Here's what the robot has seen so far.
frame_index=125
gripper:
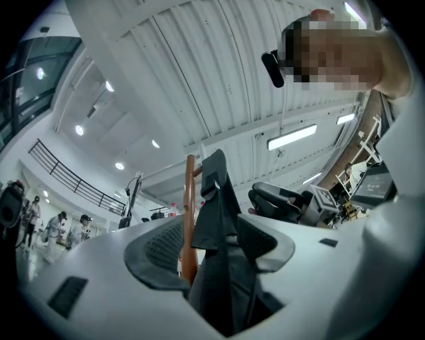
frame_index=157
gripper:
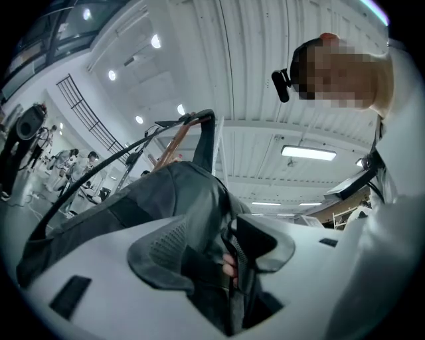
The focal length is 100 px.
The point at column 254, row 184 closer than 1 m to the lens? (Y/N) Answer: N
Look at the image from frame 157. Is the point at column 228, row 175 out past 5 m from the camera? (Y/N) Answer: N
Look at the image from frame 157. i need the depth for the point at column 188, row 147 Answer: 0.81 m
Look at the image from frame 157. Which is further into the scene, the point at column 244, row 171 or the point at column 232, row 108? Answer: The point at column 244, row 171
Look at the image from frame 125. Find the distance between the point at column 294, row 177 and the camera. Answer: 3.43 m
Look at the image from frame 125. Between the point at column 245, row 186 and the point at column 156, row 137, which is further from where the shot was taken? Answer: The point at column 245, row 186
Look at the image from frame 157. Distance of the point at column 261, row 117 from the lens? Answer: 1.41 m
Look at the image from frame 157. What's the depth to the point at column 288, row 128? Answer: 1.28 m
